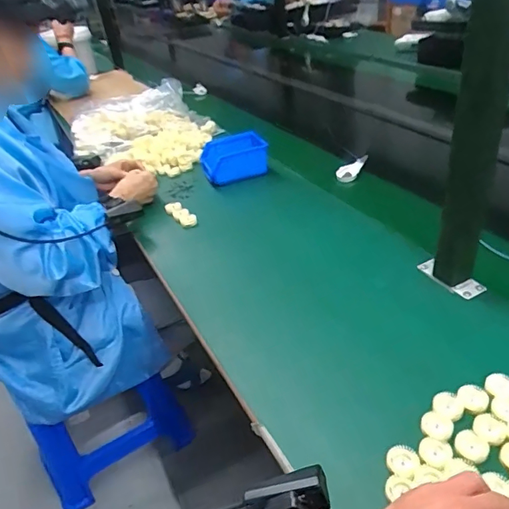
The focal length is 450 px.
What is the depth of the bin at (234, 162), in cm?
105.1
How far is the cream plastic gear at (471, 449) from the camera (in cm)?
46.5
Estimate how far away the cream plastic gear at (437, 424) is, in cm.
48.1
